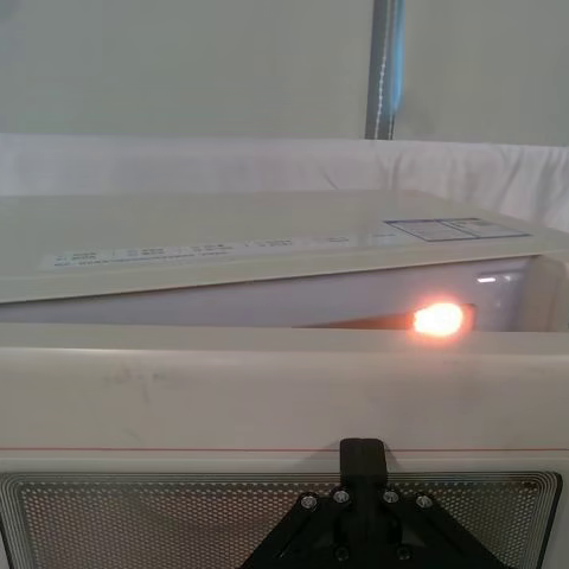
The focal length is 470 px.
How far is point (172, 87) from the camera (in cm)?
70.3
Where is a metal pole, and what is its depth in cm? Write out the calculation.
Location: (384, 65)
Endpoints: (368, 68), (402, 71)
Span in the image = sqrt((402 - 368)^2 + (71 - 68)^2) = 34 px
True span: about 6.0 cm
Depth = focal length * true span / span in the image = 470 * 6.0 / 34 = 82.9 cm
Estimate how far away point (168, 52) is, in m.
0.69
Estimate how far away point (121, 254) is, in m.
0.25
